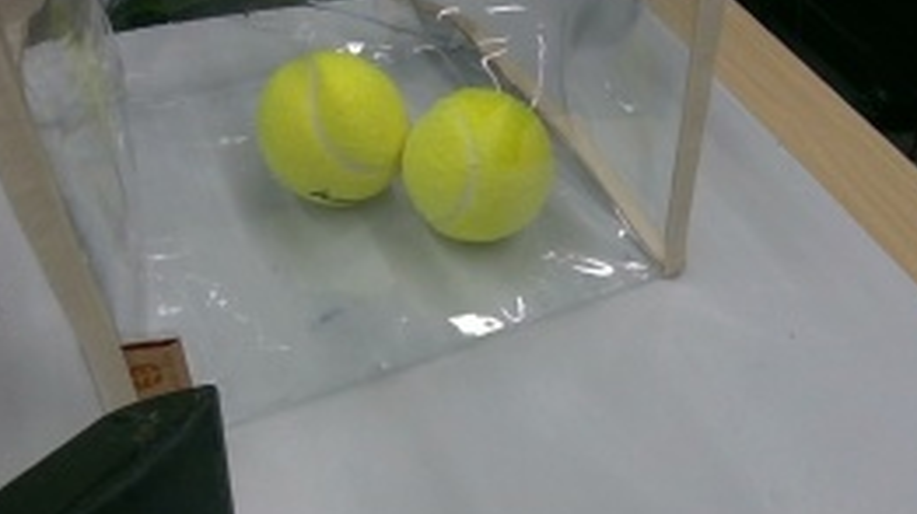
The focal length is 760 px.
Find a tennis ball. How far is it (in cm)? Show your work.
Pixel: (477, 155)
Edge pixels: (479, 89), (479, 239)
Size in pixels = 239 − 89 = 150 px
Actual size ≈ 6.3 cm
Depth = focal length × actual size ÷ size in pixels = 760 × 6.3 ÷ 150 = 31.9 cm
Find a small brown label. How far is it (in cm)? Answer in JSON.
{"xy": [155, 358], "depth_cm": 24.4}
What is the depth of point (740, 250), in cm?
37.9
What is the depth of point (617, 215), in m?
0.381
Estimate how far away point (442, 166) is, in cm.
31.1
